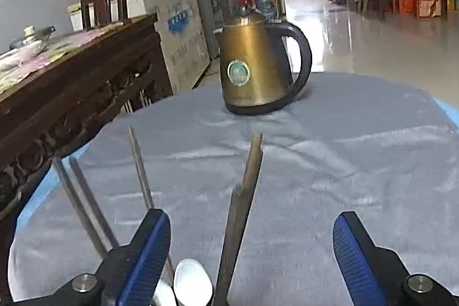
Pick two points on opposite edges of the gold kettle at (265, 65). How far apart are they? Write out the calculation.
Physical span ≈ 20.3 cm
Endpoints: (260, 15), (270, 112)
Span in the image = sqrt((270 - 260)^2 + (112 - 15)^2) = 98 px
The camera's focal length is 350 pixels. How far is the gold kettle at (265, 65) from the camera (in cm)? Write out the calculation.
Distance = focal length * physical span / span in the image = 350 * 20.3 / 98 = 72.5 cm
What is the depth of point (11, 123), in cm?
54.2
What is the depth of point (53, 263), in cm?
41.3
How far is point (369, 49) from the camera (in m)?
2.813
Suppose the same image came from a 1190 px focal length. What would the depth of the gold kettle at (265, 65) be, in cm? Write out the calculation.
Distance = focal length * physical span / span in the image = 1190 * 20.3 / 98 = 246.5 cm
